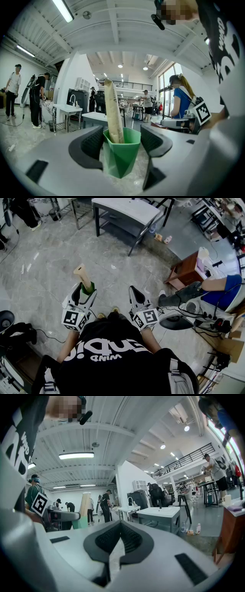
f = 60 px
1. Estimate depth: the surface at (109, 442). Use feet.
4.7
2. Estimate depth: the surface at (106, 478). Use feet.
14.1
3. Estimate depth: the surface at (127, 515). Use feet.
4.9
4. Estimate depth: the surface at (130, 478). Use feet.
11.7
5. Estimate depth: the surface at (138, 509). Use feet.
5.3
6. Estimate depth: the surface at (113, 512). Use feet.
7.6
7. need distance the surface at (127, 515) to the surface at (109, 442)
Use feet.
7.4
8. Taking 4 feet as the threshold, is the surface at (162, 516) beyond it from the camera? Yes or no?
no
